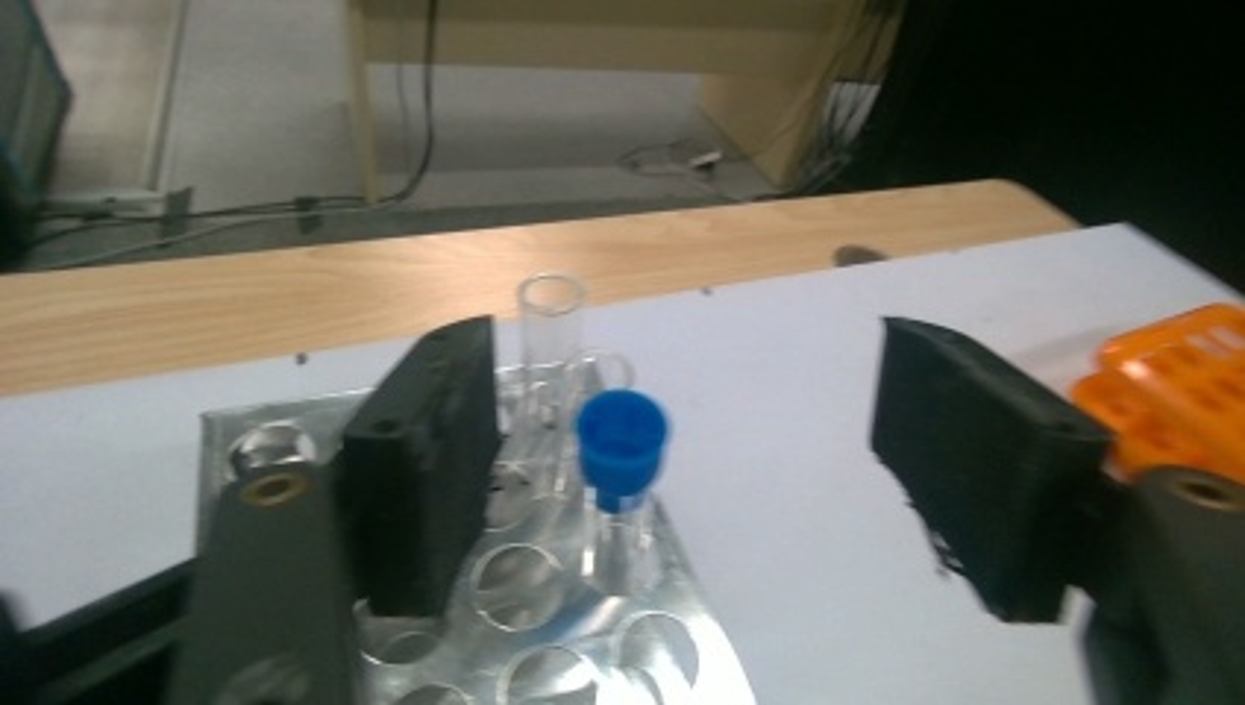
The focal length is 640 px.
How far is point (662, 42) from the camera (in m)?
1.500
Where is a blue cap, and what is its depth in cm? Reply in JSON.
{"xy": [621, 424], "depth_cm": 10.9}
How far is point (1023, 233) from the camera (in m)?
0.507
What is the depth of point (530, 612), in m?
0.133
